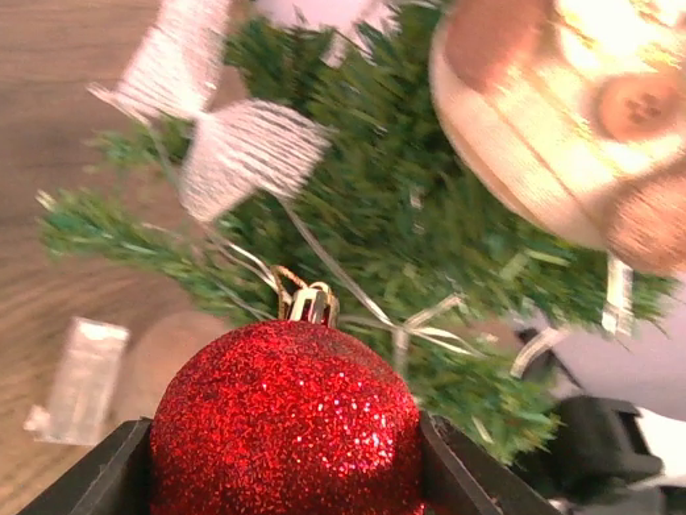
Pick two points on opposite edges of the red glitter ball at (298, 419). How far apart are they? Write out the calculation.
True size ≈ 4.2 cm
Opposite edges: (154, 419), (418, 419)
Size in pixels = 418 - 154 = 264 px
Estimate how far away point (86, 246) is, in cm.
22.5
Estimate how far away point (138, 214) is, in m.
0.458
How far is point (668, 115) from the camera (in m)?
0.109
